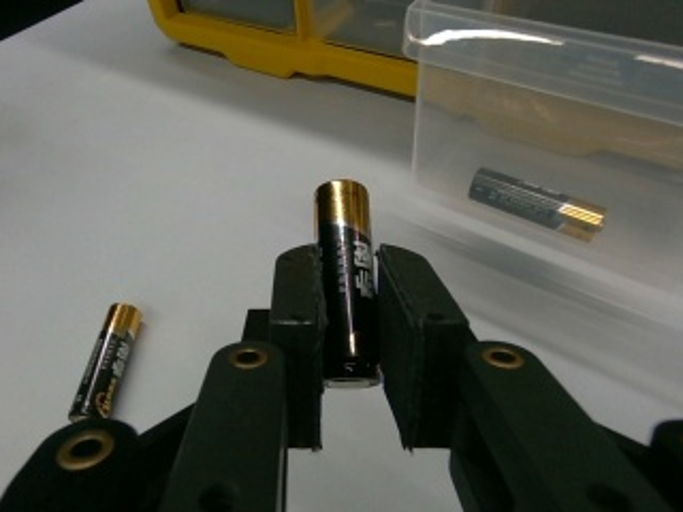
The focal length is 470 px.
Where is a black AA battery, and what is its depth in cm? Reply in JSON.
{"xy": [94, 397], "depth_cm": 17.3}
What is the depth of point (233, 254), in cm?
22.2
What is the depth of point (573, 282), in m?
0.189
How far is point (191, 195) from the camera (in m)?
0.253
